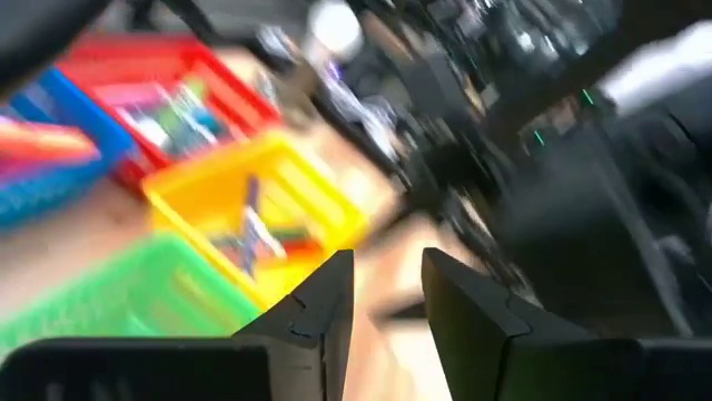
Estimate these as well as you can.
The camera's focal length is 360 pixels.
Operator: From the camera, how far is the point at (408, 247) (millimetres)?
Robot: 461
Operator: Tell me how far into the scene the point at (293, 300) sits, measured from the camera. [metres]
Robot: 0.071
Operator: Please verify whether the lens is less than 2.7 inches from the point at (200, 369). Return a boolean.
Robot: True
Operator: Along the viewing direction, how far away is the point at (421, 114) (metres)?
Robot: 0.151
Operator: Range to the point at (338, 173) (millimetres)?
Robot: 474
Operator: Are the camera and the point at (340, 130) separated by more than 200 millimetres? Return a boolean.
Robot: True
